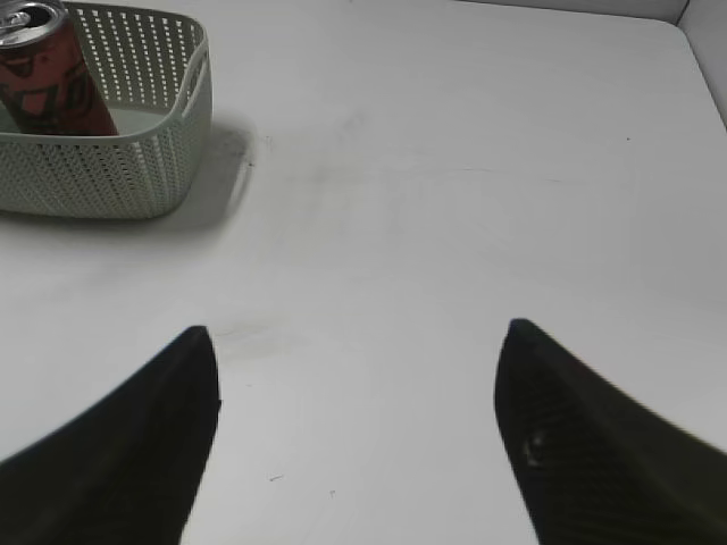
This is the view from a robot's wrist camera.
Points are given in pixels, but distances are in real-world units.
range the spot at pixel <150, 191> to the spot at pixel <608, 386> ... 33.2 centimeters
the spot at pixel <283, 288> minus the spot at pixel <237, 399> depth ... 4.9 centimeters
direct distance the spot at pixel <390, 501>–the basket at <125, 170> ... 24.2 centimeters
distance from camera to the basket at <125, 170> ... 34.0 centimeters
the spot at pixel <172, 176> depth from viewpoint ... 36.7 centimeters
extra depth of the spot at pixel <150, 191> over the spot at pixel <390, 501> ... 8.2 centimeters
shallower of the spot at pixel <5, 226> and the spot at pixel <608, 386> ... the spot at pixel <608, 386>
